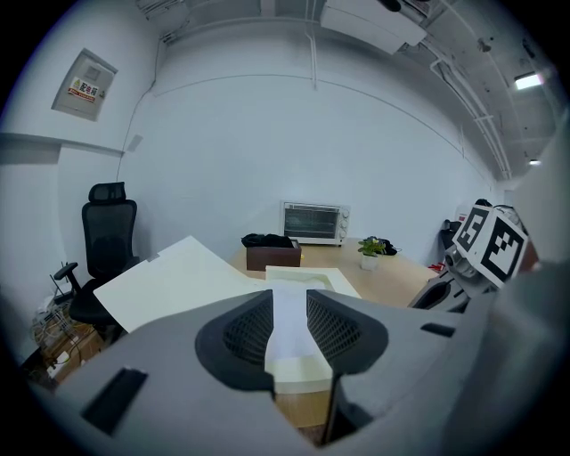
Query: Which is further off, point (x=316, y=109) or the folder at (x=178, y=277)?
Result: point (x=316, y=109)
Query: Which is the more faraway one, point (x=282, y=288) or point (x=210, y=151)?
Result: point (x=210, y=151)
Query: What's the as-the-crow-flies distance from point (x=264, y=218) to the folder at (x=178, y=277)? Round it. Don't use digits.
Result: seventy-nine centimetres
